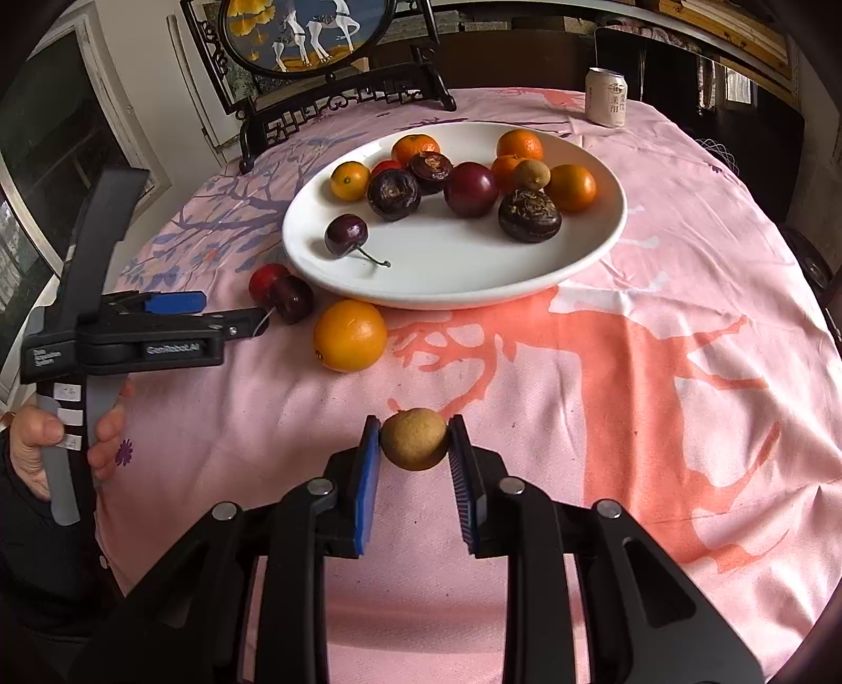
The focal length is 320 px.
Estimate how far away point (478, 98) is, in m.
0.463
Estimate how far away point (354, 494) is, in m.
0.076
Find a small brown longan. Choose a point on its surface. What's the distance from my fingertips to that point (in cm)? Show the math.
Where the fingertips would meet: pixel (419, 433), depth: about 12.9 cm
Small brown longan: pixel (414, 440), depth: about 10.9 cm
Ahead = object depth - fingertip depth = 10.9 - 12.9 = -2.0 cm
Right of the fingertips: about -0.2 cm
Down from the fingertips: about -0.3 cm
Straight-line distance = sqrt(ahead^2 + right^2 + down^2) = sqrt((-2.0)^2 + (-0.2)^2 + (-0.3)^2) = 2.0 cm
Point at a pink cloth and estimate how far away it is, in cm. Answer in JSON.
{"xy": [658, 395], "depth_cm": 12.4}
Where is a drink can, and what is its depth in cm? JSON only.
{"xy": [607, 98], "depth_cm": 29.3}
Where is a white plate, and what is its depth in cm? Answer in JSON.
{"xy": [590, 248], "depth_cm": 15.6}
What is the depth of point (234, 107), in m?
0.403
